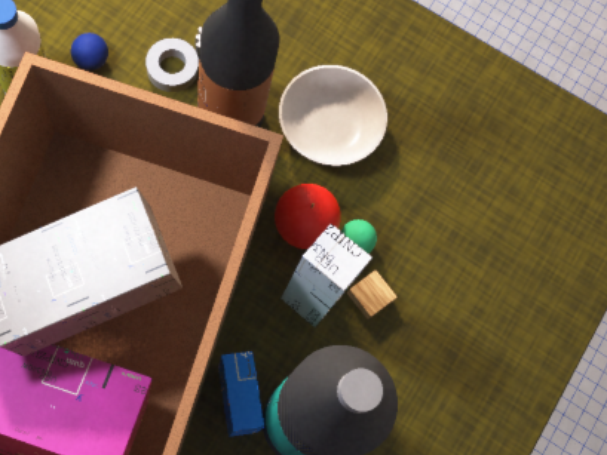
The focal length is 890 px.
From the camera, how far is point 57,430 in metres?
0.82

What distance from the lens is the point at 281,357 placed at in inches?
37.47

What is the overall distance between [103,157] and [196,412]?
300 mm

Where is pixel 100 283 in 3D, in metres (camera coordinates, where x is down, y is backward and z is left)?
(0.051, -0.799, 0.185)

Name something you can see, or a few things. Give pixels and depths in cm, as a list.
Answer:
- box (76, 273): 80.3 cm
- block (371, 294): 96.5 cm
- ball (89, 51): 97.9 cm

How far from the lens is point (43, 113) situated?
0.92 metres

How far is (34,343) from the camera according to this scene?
822 millimetres

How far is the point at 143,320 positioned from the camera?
3.084 feet

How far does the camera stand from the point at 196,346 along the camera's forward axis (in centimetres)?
94.0

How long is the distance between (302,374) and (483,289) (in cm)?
36.0

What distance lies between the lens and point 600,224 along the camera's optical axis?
1043mm

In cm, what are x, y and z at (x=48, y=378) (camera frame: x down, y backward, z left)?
(14.5, -84.1, 24.5)

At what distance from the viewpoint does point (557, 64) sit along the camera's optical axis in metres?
1.98
